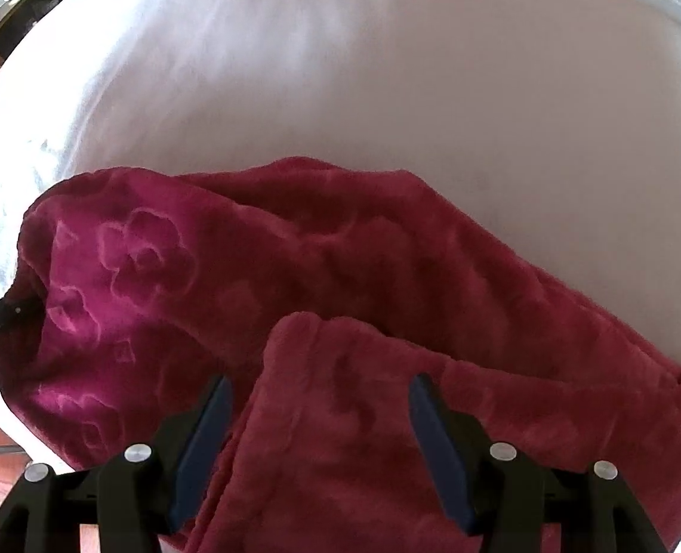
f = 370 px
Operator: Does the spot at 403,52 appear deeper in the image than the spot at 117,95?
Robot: No.
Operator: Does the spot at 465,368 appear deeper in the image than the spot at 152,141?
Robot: No.
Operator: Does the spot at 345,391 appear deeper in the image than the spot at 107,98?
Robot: No.
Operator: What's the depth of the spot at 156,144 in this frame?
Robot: 28.0 cm.
